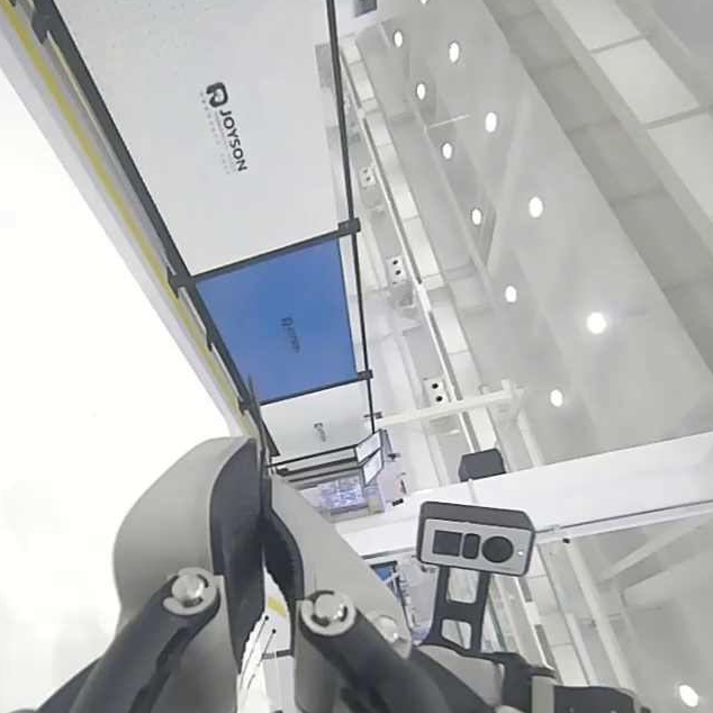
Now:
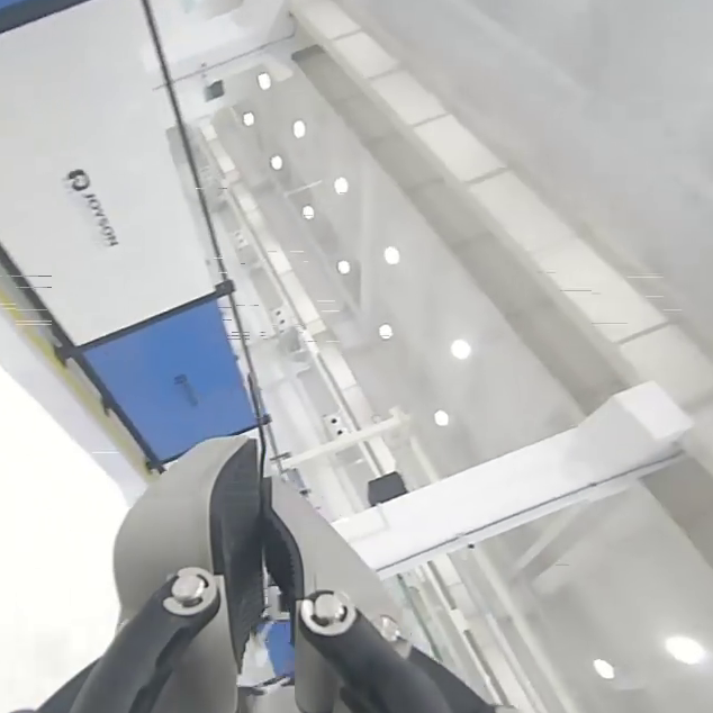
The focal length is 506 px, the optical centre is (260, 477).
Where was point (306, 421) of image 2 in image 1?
[405, 382]
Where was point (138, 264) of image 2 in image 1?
[264, 193]
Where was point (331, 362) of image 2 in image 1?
[442, 322]
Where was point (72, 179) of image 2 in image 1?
[211, 93]
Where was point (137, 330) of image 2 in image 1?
[252, 264]
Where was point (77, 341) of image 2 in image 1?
[191, 270]
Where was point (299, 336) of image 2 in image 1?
[413, 290]
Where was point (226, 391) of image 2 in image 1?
[330, 339]
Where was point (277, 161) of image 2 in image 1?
[421, 90]
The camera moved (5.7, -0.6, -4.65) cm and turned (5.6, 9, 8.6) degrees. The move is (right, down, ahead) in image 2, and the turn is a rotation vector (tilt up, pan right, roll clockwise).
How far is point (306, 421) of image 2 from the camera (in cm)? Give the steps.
Match in image 1: (405, 382)
Lens distortion: small
With the camera's turn undone = (405, 382) rotated by (-5.6, -9, -8.6) degrees = (309, 421)
Parallax in x = 309 - 306 = 3 px, too small to triangulate
Depth by eye ≈ 564.5 cm
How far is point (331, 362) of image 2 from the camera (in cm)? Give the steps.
Match in image 1: (442, 322)
Lens distortion: small
With the camera's turn undone = (442, 322) rotated by (-5.6, -9, -8.6) degrees = (333, 362)
Parallax in x = 333 - 331 = 2 px, too small to triangulate
Depth by eye ≈ 603.3 cm
